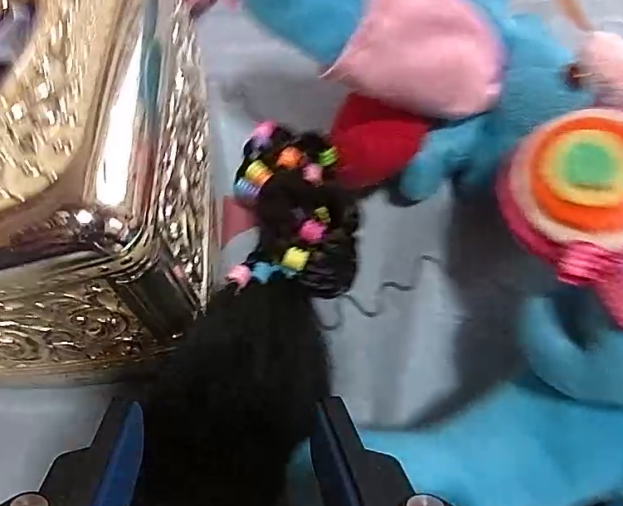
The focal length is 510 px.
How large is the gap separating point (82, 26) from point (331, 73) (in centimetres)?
7.9

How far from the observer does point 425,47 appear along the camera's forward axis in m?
0.146

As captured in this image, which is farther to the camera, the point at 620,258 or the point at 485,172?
the point at 485,172

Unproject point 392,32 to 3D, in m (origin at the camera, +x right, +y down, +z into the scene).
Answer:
(0.027, -0.067, 0.145)

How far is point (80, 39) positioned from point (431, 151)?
0.123 meters

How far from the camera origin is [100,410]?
0.168 m

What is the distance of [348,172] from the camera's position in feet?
0.634

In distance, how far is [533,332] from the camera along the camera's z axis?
124 millimetres

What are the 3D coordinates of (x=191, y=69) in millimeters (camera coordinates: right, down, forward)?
(-44, -70, 181)

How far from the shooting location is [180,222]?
13.6 centimetres

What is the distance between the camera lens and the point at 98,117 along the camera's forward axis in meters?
0.109

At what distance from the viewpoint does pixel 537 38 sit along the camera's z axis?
158 mm

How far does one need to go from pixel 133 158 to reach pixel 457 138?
0.116 meters

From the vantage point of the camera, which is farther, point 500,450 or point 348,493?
point 500,450

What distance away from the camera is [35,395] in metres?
0.174

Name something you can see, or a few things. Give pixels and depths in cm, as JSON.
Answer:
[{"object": "plush elephant", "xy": [610, 400], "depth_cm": 10.9}, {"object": "silver box", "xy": [38, 209], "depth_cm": 9.6}, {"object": "black hair tuft", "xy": [237, 425], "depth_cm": 13.8}]

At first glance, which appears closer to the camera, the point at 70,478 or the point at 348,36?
the point at 70,478

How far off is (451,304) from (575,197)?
0.068m
